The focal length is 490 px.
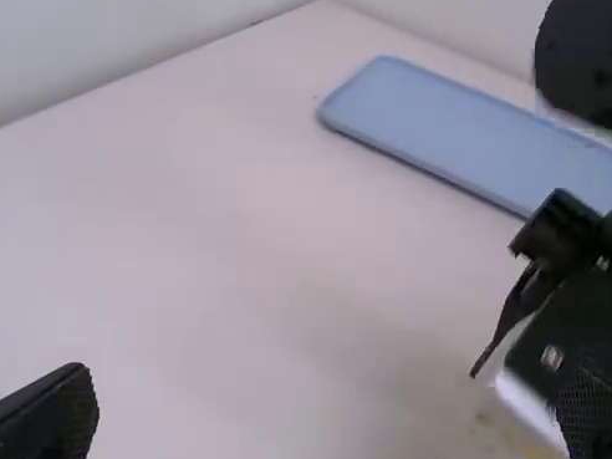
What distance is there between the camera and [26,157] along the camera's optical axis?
0.383 metres

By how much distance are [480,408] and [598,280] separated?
6.36 inches

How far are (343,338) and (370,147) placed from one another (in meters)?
0.261

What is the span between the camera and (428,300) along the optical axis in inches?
14.62

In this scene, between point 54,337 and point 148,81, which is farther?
point 148,81

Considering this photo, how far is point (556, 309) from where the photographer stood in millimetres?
168

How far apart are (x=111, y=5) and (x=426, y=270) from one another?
0.393m

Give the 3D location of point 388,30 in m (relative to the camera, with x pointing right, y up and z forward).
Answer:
(0.150, 0.359, 0.857)

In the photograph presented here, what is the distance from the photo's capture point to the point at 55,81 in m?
0.459

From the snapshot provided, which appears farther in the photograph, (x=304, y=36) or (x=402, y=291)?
(x=304, y=36)

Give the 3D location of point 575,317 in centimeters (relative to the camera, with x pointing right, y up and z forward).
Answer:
(9.3, -3.1, 16.4)

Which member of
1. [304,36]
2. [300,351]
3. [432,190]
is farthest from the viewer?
[304,36]

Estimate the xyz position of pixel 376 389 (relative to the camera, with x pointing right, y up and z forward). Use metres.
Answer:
(0.044, -0.099, 0.302)

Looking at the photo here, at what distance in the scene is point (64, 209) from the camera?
351mm

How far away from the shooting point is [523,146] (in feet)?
2.018

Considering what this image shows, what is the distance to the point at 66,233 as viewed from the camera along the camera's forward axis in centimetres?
33.6

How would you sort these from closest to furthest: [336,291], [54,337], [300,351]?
[54,337] < [300,351] < [336,291]

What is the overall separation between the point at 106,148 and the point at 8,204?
3.78 inches

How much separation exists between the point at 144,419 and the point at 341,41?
0.648 meters

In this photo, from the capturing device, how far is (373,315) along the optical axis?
1.138 ft

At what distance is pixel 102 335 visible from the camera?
0.939 feet

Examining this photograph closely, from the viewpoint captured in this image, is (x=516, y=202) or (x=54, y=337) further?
(x=516, y=202)

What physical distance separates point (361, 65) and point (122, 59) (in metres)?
0.330
